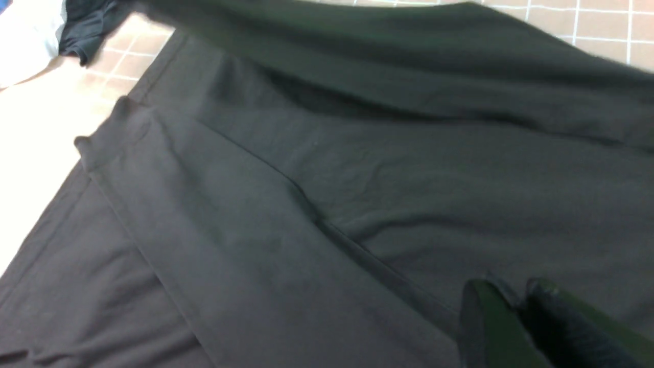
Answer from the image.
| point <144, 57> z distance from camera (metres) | 0.586 |
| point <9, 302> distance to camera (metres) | 0.444 |
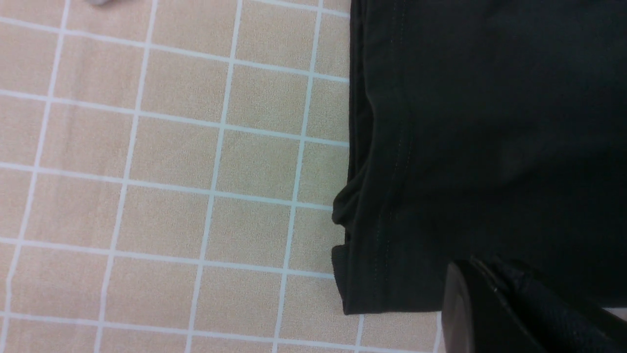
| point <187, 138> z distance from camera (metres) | 0.253 |
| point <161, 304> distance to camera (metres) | 0.245 |
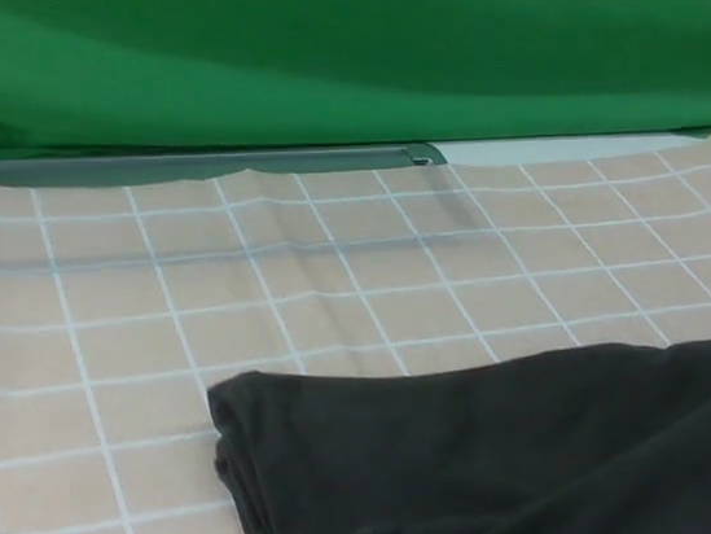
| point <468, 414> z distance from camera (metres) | 0.493 |
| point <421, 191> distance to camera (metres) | 0.652 |
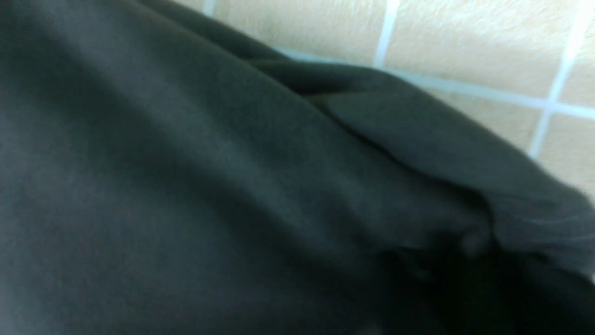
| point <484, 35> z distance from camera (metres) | 0.107 |
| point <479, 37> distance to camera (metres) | 0.108 |
